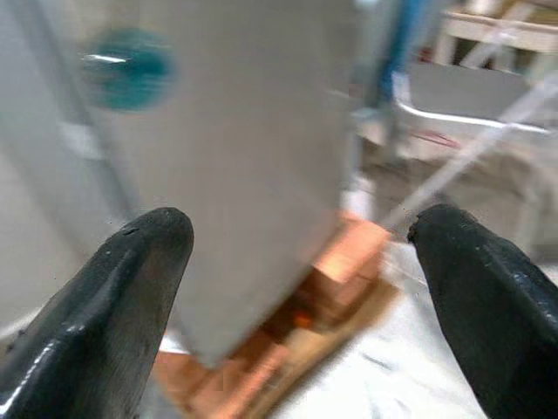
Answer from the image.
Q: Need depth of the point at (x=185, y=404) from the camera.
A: 28.4 in
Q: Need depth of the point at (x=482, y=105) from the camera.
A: 35.4 in
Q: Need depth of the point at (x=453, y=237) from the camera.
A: 3.2 in
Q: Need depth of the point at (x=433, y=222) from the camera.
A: 3.6 in
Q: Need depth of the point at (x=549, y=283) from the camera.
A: 2.5 in
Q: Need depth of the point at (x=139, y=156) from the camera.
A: 13.2 in
